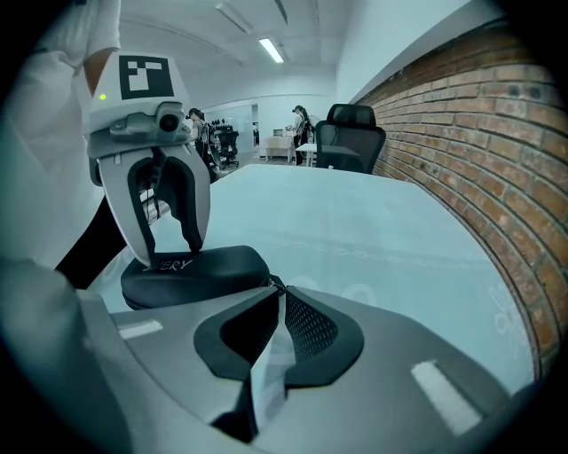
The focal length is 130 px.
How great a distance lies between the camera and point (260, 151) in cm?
357.9

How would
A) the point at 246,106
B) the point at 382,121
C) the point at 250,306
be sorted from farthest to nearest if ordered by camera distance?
the point at 246,106 > the point at 382,121 > the point at 250,306

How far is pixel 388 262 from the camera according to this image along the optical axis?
161 mm

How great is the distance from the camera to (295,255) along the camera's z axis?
0.180m

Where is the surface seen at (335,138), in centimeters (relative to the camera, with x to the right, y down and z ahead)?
(36.6, -60.7, 83.6)

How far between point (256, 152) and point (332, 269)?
4.254 meters

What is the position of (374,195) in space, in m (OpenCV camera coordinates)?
(0.257, -0.079, 0.336)

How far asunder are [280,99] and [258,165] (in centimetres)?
394.8

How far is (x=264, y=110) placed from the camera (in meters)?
3.103

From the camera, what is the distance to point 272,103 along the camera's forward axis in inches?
118.22

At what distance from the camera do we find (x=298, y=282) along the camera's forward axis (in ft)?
0.485

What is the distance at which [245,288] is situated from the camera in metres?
0.098

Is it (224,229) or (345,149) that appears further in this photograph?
(345,149)

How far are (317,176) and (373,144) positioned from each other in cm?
67.1

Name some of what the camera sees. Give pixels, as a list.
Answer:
- green light [103,97]

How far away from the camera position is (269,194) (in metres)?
0.334

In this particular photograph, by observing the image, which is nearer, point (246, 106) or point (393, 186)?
point (393, 186)

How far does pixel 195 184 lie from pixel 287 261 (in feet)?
0.449
